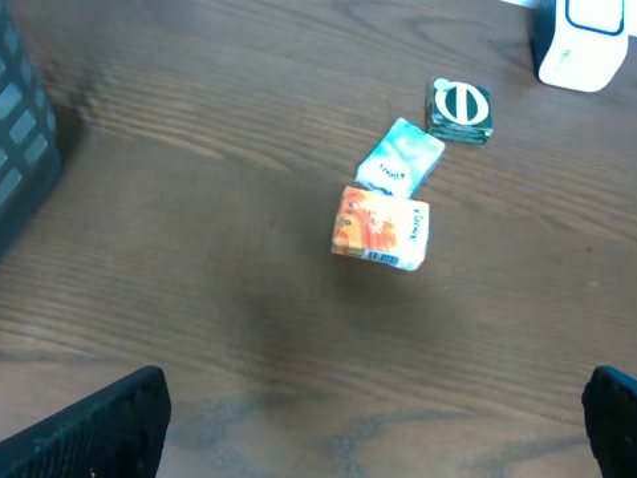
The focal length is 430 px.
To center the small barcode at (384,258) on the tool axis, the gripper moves 0.01 metres to the right and 0.09 metres down.
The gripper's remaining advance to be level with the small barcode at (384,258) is 0.23 metres.
